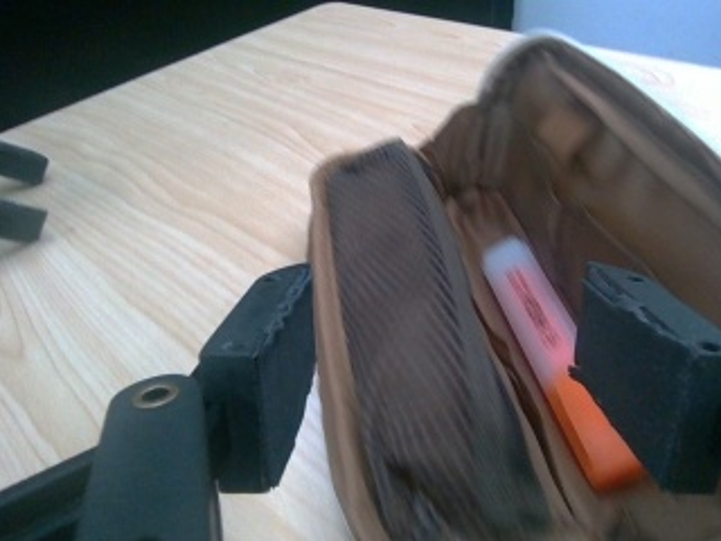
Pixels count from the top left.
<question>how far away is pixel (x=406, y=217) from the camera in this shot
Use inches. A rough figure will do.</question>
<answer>I'd say 8 inches.</answer>
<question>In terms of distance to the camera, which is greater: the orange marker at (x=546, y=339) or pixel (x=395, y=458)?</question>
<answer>The orange marker at (x=546, y=339), by depth.</answer>
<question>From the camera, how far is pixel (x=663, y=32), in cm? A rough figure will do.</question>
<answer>Its depth is about 144 centimetres.</answer>
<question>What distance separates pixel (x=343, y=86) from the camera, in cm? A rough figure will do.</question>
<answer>Approximately 45 centimetres.</answer>
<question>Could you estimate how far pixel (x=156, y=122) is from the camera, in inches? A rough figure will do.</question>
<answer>18 inches from the camera.</answer>
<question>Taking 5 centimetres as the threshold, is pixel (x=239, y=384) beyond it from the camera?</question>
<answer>Yes</answer>
